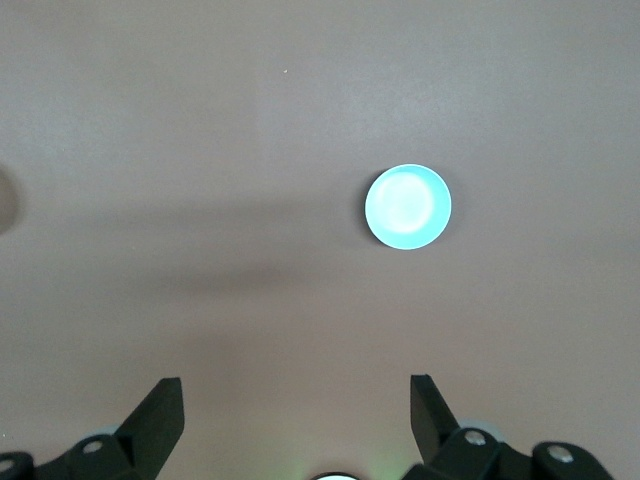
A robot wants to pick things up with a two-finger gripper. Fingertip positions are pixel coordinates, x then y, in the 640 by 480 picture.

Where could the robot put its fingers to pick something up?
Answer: [[424, 217], [446, 232]]

